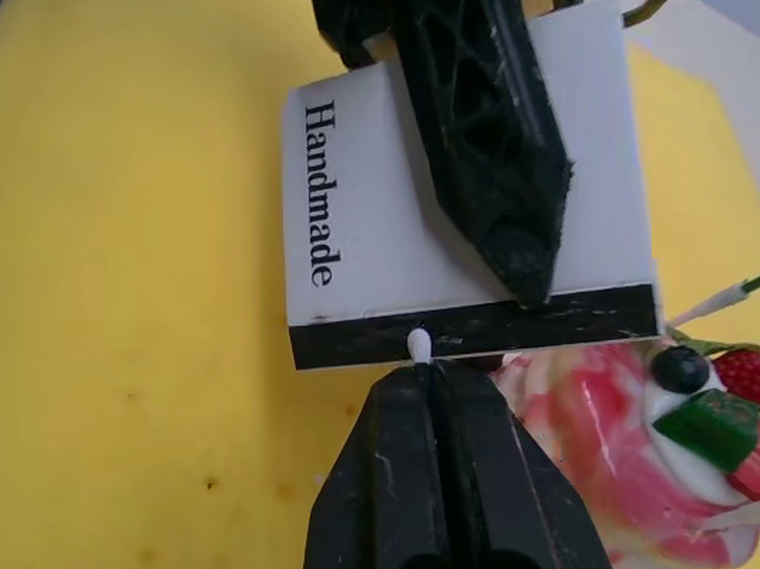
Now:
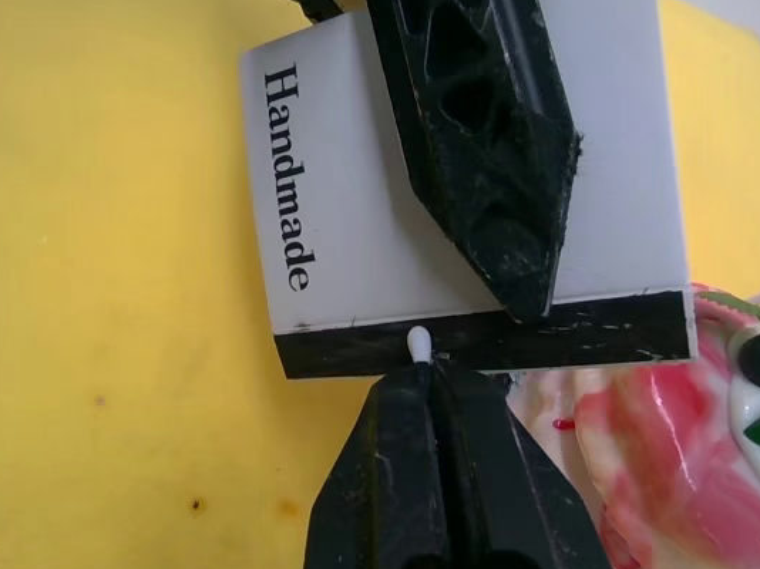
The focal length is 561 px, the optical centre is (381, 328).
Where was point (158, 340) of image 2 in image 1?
[179, 346]
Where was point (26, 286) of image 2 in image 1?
[70, 298]
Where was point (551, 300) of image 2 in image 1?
moved
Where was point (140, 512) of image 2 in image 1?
[163, 489]
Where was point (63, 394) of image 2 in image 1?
[100, 389]
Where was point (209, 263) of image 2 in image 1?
[222, 282]
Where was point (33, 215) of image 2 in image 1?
[75, 238]
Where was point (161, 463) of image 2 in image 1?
[181, 449]
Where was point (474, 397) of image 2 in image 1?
on the gripper
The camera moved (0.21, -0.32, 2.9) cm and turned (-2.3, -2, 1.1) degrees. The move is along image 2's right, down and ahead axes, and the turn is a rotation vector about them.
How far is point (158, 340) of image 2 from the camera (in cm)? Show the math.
In image 1: (179, 346)
Lens distortion: small
Corrected for the turn = (179, 346) rotated by (2.3, 2, -1.1) degrees = (201, 327)
Shift in x = 201 − 158 = 43 px
Pixels from centre = 201 − 381 = -180 px
Depth = (focal length × move right − pixels from centre × move ahead) ÷ shift = (561 × 0.21 − (-180) × 2.9) ÷ 43 = (117.81 − (-522)) ÷ 43 = 639.81 ÷ 43 = 14.9 cm
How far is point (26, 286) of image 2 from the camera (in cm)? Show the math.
In image 1: (70, 298)
Lens distortion: small
Corrected for the turn = (70, 298) rotated by (2.3, 2, -1.1) degrees = (94, 282)
Shift in x = 94 − 26 = 68 px
Pixels from centre = 94 − 381 = -287 px
Depth = (focal length × move right − pixels from centre × move ahead) ÷ shift = (561 × 0.21 − (-287) × 2.9) ÷ 68 = (117.81 − (-832.3)) ÷ 68 = 950.11 ÷ 68 = 14.0 cm
